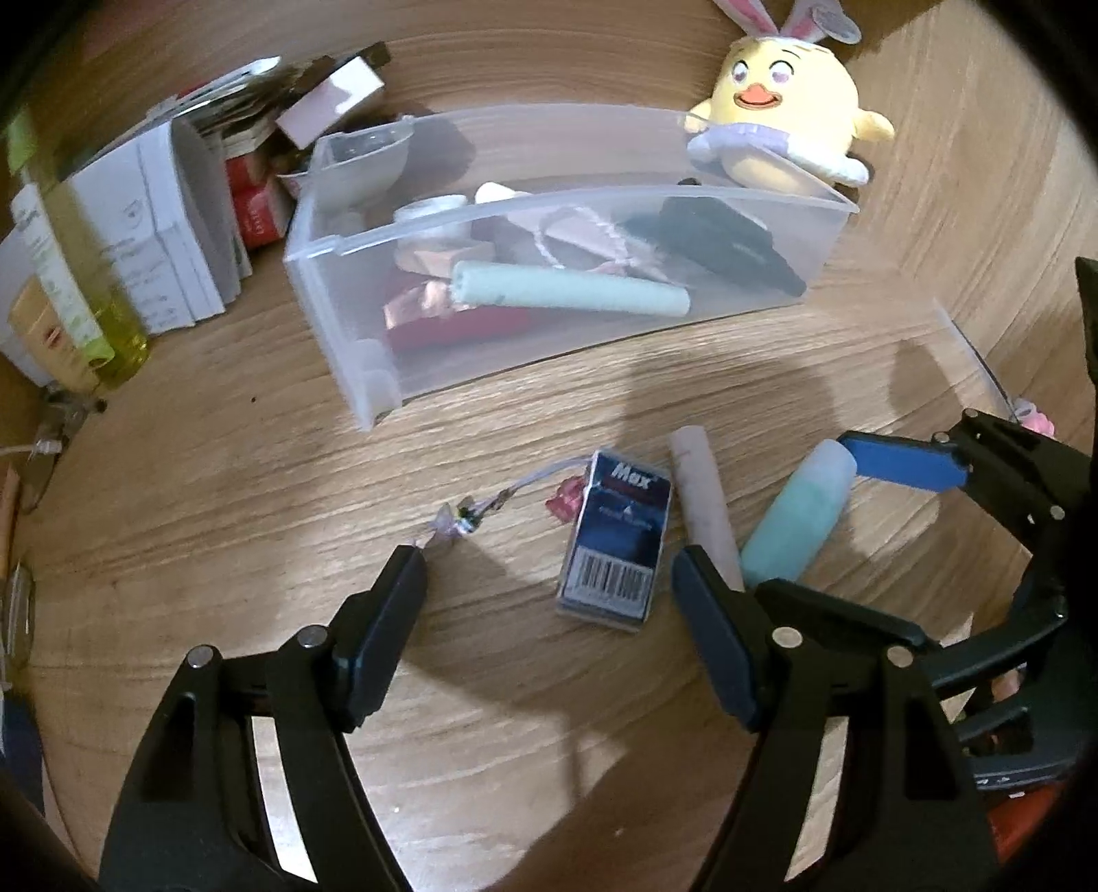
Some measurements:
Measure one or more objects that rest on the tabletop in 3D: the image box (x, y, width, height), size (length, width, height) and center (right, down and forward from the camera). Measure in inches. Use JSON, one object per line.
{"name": "dark blue small box", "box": [557, 451, 115, 180], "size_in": [1.9, 1.0, 0.7], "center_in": [0.8, 1.2, 4.8]}

